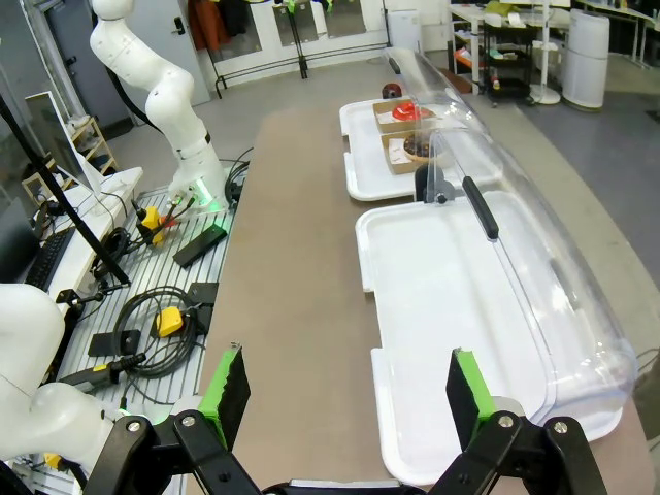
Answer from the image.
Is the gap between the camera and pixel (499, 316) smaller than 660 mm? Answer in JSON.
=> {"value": true}
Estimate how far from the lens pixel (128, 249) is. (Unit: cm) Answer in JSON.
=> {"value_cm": 97.0}
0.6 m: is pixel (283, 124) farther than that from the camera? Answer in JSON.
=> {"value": true}
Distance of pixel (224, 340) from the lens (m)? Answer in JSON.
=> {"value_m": 0.555}
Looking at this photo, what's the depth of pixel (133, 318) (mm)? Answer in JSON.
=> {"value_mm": 817}
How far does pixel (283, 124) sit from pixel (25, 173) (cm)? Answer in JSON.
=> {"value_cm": 283.7}
